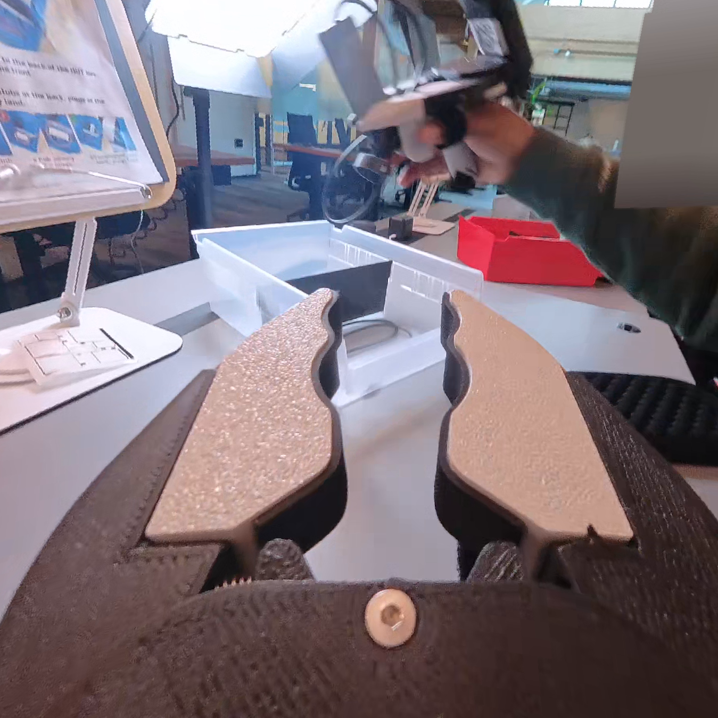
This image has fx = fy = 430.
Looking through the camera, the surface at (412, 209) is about 1293 mm away.
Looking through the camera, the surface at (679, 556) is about 59 mm away.
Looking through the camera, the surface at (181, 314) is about 556 mm away.
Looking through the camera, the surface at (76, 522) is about 70 mm away.
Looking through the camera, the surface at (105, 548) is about 66 mm away.
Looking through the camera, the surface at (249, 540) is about 67 mm away.
